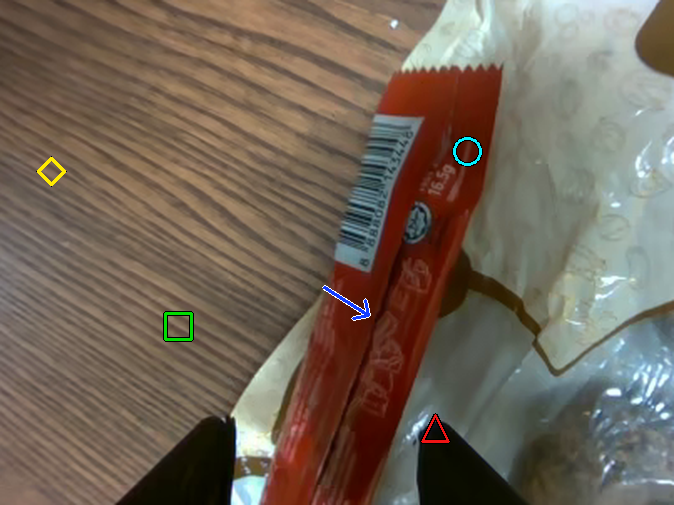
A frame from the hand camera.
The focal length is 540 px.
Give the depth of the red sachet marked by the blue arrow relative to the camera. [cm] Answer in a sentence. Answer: The depth of the red sachet marked by the blue arrow is 10.4 cm.
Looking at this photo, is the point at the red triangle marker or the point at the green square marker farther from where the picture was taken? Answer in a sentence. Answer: Depth comparison of the point at the red triangle marker and the point at the green square marker: the farther is the point at the green square marker.
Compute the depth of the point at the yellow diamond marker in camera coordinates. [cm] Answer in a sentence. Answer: The point at the yellow diamond marker appears at a camera distance of 15.6 cm.
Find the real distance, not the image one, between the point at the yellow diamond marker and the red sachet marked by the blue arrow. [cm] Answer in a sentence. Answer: Measured point to point, the point at the yellow diamond marker and the red sachet marked by the blue arrow are 10.9 cm apart.
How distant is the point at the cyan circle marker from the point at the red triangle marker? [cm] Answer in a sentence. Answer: The point at the red triangle marker and the point at the cyan circle marker sit about 4.8 cm from each other.
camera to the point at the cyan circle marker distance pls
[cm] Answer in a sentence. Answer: In this image, the depth of the point at the cyan circle marker is roughly 9.8 cm.
